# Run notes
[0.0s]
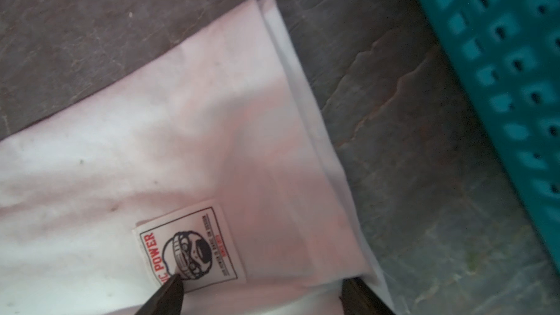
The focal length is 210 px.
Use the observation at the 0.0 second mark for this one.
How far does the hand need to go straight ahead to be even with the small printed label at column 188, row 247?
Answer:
The small printed label at column 188, row 247: 13mm.
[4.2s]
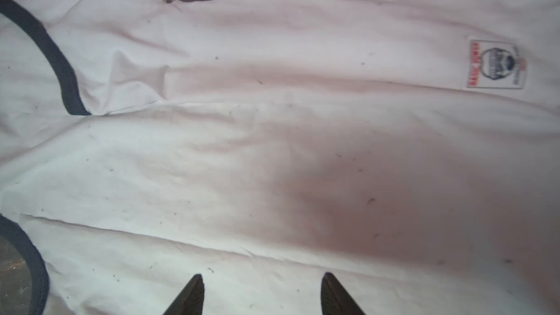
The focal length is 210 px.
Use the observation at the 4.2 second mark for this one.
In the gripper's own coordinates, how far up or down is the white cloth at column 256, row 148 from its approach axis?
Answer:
22mm up in the tool frame.
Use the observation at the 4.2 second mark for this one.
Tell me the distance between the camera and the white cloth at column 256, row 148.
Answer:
Approximately 178mm.
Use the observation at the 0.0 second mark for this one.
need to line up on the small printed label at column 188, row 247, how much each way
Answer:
Move the gripper 34mm to the left and 10mm up.
